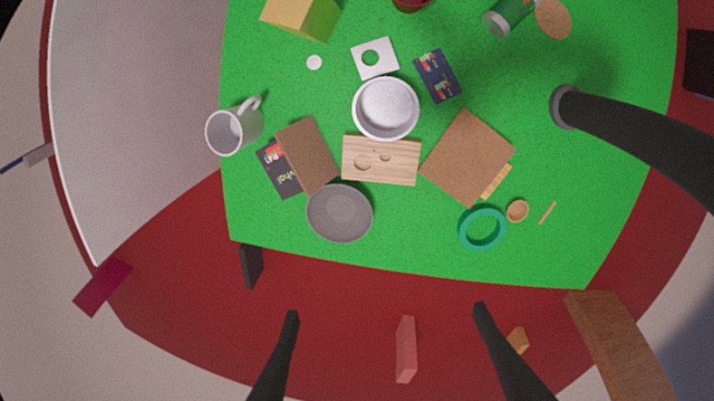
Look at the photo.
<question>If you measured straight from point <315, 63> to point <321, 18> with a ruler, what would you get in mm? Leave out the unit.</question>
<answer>105</answer>
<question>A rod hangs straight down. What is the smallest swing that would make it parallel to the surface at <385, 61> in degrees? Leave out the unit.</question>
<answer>90</answer>
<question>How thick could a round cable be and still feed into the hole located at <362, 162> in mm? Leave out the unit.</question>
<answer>31</answer>
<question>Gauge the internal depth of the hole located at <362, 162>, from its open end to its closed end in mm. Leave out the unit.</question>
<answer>11</answer>
